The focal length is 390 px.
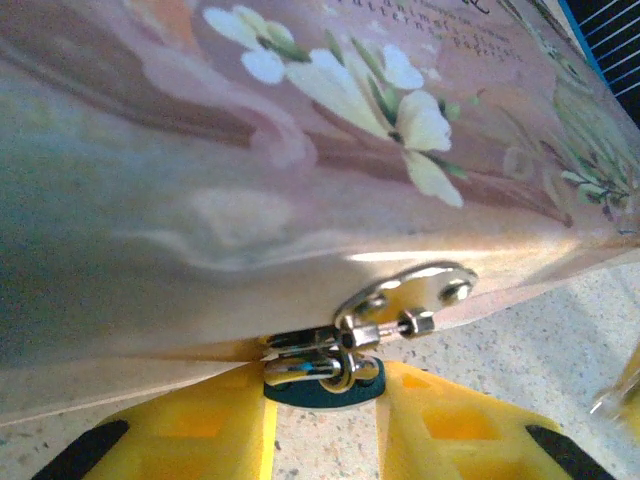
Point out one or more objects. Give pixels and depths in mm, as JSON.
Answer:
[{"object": "padlock", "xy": [318, 390], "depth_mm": 79}, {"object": "worktop", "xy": [540, 340], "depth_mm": 249}, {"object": "pink tin", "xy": [300, 150], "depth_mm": 56}]

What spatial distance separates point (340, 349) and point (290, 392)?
0.57 inches

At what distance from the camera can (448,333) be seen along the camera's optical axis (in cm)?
20.6

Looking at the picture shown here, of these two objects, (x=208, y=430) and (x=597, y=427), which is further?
(x=597, y=427)

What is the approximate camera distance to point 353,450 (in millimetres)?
157

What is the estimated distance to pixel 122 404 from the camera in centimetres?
12.0

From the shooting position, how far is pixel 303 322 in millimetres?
65

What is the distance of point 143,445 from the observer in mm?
57

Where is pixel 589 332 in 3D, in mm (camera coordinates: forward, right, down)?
(286, 200, 69)

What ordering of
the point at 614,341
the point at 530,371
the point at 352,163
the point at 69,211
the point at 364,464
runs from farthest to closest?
the point at 614,341, the point at 530,371, the point at 364,464, the point at 352,163, the point at 69,211

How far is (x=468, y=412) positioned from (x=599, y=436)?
259mm

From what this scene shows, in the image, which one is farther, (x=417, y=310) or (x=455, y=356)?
(x=455, y=356)

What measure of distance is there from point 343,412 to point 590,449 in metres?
0.190

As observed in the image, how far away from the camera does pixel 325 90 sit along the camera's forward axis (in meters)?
0.062

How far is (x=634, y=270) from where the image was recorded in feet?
1.191

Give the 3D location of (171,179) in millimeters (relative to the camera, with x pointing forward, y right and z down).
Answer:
(46, -17, -7)

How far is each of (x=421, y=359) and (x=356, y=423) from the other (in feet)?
0.160

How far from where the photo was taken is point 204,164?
0.158ft
